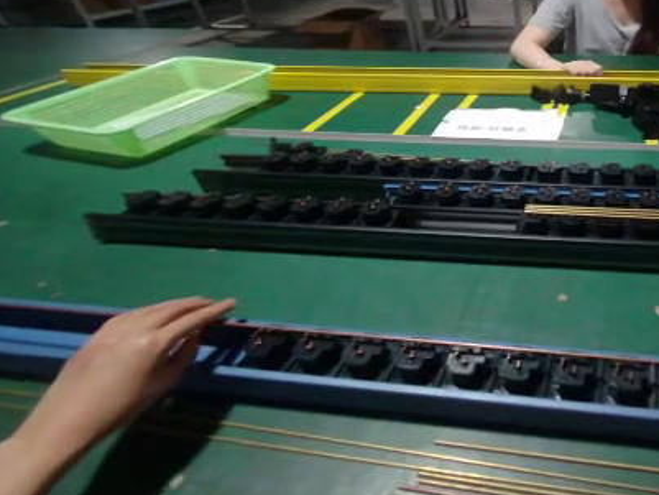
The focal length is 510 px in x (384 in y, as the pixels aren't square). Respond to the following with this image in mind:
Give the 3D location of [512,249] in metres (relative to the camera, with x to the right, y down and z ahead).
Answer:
(0.174, 0.013, 0.529)

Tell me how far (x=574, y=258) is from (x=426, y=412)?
0.702ft

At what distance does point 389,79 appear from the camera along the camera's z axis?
3.120 feet

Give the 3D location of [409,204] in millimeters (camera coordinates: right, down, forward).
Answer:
(84, -60, 635)

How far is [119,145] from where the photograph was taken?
0.948 meters

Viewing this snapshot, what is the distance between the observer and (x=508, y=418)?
42.0 centimetres

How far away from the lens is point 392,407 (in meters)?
0.471

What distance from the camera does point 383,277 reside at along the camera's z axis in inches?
23.97

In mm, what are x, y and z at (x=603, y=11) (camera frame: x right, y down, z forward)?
(574, -707, 964)

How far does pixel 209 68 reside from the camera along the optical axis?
43.81 inches

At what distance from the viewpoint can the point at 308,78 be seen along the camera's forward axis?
101.0cm

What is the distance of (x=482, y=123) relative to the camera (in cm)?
83.4

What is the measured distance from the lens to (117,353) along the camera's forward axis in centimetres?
49.5
